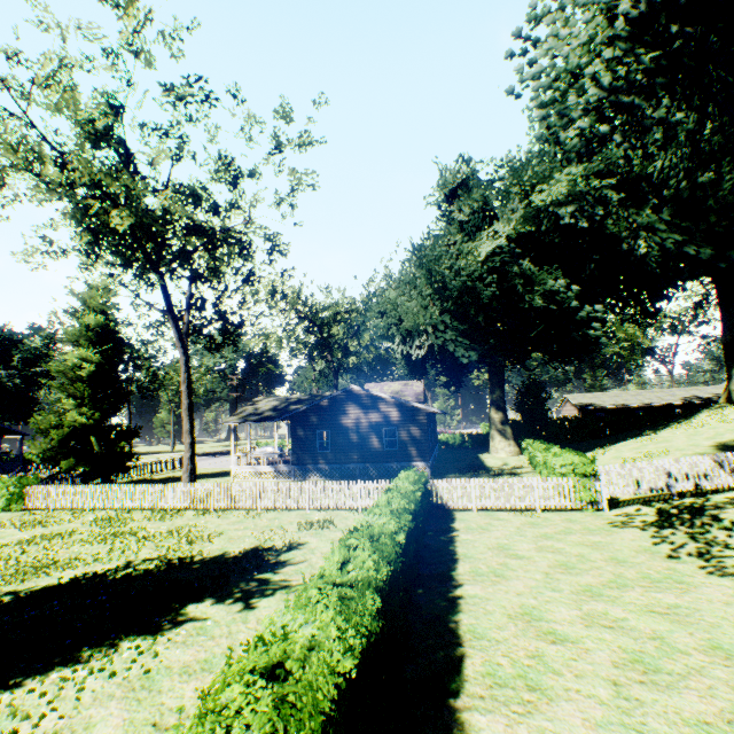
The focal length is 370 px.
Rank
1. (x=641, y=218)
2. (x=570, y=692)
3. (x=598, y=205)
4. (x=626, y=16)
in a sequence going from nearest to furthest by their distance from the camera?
(x=570, y=692)
(x=626, y=16)
(x=598, y=205)
(x=641, y=218)

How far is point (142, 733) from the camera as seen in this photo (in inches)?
197

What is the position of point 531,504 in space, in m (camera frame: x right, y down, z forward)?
(6.79, 5.66, 15.15)

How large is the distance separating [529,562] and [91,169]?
23.6 metres

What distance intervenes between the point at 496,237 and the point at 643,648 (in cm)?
2304

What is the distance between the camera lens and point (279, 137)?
1853 centimetres

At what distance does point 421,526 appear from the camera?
11.5 metres

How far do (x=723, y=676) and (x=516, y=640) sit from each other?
2887mm

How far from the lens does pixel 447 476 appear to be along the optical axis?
25250mm

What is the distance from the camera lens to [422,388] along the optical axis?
2665 inches

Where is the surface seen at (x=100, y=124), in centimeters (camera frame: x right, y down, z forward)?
(-1126, -1024, 1550)

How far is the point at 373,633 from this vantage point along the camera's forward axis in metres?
4.98

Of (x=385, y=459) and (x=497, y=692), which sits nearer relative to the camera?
(x=497, y=692)

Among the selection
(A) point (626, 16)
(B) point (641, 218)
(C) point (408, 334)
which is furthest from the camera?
(C) point (408, 334)

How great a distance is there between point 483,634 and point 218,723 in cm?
555

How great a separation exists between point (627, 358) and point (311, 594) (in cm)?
8162

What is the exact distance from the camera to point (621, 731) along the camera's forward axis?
4.66 m

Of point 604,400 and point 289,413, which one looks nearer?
point 289,413

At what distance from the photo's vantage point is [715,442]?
67.3 ft

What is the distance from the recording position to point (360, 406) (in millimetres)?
26859

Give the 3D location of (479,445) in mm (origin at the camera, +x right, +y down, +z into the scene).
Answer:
(14804, 10295, 48094)

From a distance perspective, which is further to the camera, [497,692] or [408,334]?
[408,334]

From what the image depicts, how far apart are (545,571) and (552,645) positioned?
3284 millimetres
